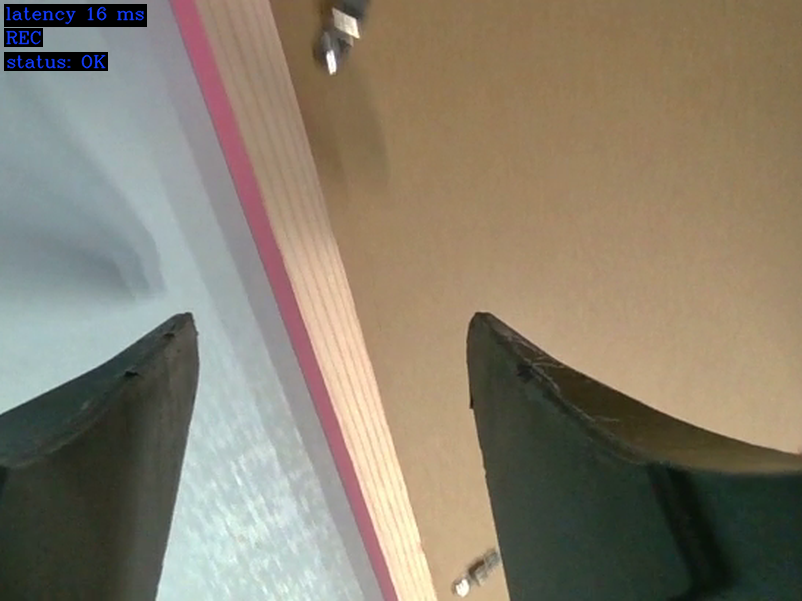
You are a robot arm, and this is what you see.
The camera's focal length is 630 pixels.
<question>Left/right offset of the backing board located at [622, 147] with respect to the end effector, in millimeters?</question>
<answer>right 97 mm</answer>
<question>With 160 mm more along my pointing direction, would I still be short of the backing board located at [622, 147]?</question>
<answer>no</answer>
